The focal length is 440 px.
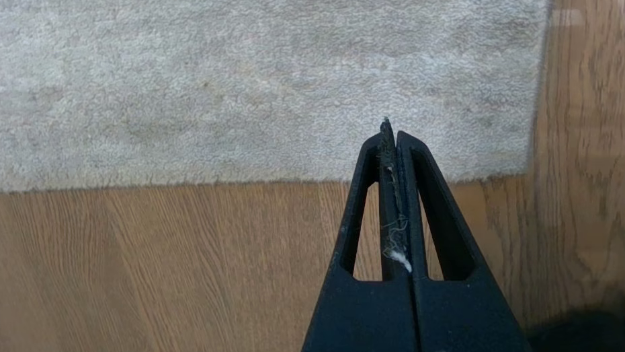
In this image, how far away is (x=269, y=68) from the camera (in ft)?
1.455

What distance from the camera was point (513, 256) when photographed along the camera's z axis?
1.635ft

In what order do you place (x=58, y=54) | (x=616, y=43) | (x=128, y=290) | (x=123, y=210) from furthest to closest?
(x=128, y=290) → (x=123, y=210) → (x=58, y=54) → (x=616, y=43)

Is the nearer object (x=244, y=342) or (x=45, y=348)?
(x=244, y=342)

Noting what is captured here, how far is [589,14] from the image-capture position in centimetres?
38.8

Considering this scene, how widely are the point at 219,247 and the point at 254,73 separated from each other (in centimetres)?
22.1

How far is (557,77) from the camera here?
1.361 ft

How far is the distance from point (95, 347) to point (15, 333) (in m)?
0.114

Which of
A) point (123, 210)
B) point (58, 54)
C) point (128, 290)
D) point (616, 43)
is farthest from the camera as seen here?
point (128, 290)

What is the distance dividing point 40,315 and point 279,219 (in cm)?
37.9

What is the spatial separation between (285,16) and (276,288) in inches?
12.82

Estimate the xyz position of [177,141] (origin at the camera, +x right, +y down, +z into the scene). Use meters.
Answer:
(-0.144, -0.038, 0.489)

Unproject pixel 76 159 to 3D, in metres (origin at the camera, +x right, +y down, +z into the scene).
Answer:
(-0.264, -0.018, 0.518)

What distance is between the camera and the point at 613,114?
0.419 m

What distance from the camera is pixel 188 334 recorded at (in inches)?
23.95

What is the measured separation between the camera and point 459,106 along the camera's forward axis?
0.417m

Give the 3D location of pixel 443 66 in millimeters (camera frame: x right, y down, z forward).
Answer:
(128, -105, 409)

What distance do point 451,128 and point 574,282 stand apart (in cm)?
26.4

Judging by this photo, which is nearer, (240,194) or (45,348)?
(240,194)

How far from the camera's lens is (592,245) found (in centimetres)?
47.9

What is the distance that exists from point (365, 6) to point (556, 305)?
1.393 feet

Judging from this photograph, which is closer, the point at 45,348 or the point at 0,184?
the point at 0,184

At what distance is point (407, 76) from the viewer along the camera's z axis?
42.0 centimetres
